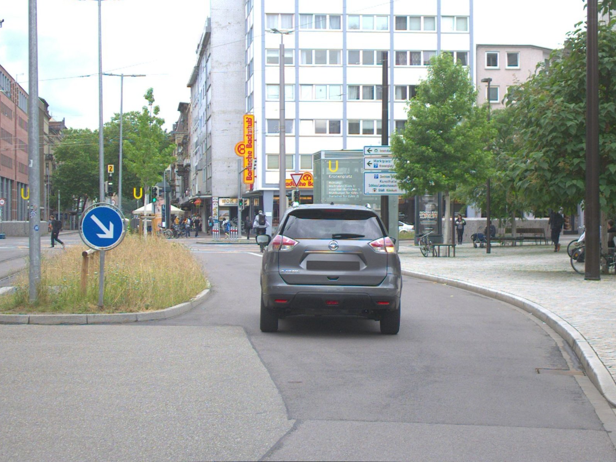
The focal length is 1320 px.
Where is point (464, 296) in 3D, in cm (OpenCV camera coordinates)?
(308, 128, 2594)

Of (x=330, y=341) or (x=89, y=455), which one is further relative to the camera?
(x=330, y=341)

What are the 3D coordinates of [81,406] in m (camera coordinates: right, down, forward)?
(-1.76, 1.35, 10.21)

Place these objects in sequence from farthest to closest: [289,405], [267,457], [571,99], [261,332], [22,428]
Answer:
[571,99] > [261,332] > [289,405] > [22,428] > [267,457]

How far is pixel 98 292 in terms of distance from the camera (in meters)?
19.4

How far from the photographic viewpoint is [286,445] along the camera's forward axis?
8604 millimetres

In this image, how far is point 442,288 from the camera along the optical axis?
28649mm

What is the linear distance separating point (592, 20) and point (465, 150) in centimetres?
1678

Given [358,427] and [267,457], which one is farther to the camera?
[358,427]

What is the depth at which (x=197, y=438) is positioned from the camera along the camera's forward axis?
880 centimetres

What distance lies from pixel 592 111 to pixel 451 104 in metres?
18.7

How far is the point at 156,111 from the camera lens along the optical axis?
56.8 metres

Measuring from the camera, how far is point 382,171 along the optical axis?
5412 cm

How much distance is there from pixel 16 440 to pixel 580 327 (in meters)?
10.6

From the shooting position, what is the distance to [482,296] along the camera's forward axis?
25939 mm

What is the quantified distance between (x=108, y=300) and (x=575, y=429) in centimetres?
1080

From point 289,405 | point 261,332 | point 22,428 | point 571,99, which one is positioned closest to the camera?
point 22,428

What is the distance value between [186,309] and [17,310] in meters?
2.54

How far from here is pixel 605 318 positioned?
1902 cm

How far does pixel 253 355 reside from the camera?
1425 centimetres

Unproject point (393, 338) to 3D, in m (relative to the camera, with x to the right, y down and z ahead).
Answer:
(1.08, 1.36, 16.72)

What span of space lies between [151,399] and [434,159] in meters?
40.1

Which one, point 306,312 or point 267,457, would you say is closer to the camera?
point 267,457
